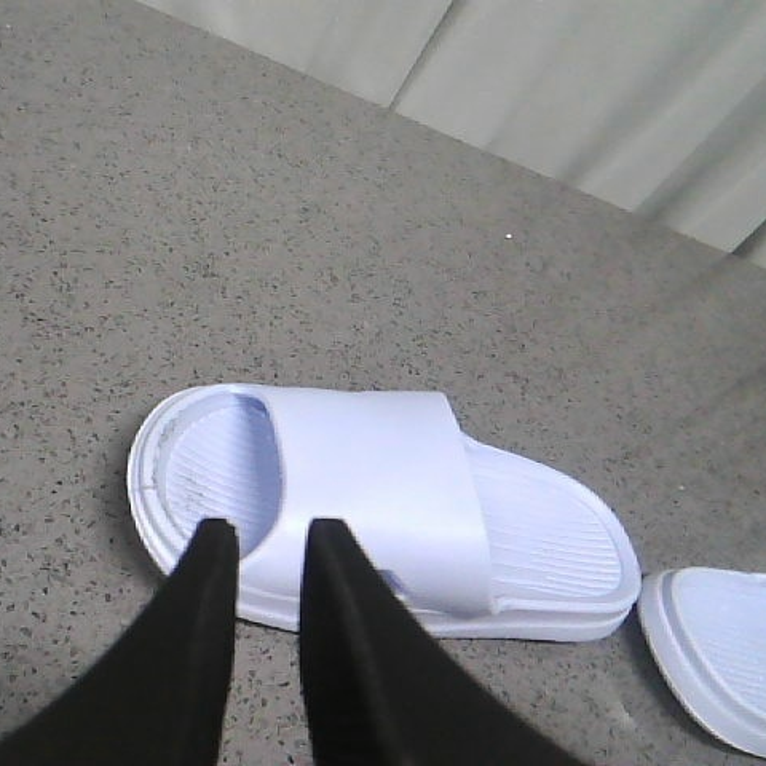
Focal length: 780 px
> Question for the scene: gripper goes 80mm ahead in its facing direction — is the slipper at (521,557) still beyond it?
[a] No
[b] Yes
[b] Yes
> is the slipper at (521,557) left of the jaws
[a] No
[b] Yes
[a] No
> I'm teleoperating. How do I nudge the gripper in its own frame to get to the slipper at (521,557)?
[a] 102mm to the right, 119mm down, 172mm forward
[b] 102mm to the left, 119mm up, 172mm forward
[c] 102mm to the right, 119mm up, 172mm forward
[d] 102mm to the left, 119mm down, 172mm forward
[a] 102mm to the right, 119mm down, 172mm forward
